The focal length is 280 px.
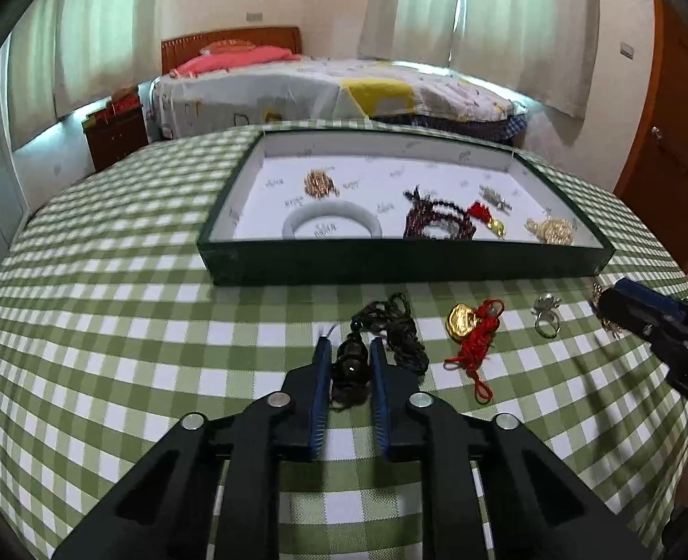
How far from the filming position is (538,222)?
219 millimetres

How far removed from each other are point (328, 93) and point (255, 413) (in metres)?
0.57

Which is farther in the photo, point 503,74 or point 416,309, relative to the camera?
point 503,74

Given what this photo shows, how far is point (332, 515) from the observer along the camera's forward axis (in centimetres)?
8.2

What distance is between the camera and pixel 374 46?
154.5 cm

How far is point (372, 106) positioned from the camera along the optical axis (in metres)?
0.51

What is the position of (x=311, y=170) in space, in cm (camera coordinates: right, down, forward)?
(-3.5, -11.3, 27.5)

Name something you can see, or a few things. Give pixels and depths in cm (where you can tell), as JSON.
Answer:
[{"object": "silver ring", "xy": [545, 314]}, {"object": "red knotted cord", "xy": [472, 334]}, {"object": "green checked tablecloth", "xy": [123, 330], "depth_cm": 13.3}, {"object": "dark beaded necklace", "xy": [351, 371]}]

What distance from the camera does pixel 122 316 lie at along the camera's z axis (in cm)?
13.9

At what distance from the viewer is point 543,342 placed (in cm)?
14.2

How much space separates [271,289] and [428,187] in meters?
0.19

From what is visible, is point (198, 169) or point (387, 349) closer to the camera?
point (387, 349)

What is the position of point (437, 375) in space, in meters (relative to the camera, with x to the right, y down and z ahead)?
(0.046, 0.048, 0.129)

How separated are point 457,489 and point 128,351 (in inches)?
6.70

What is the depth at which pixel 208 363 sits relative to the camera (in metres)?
0.13

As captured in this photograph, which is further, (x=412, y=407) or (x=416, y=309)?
(x=416, y=309)

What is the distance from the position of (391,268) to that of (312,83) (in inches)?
20.51

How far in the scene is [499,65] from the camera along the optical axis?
1.07m
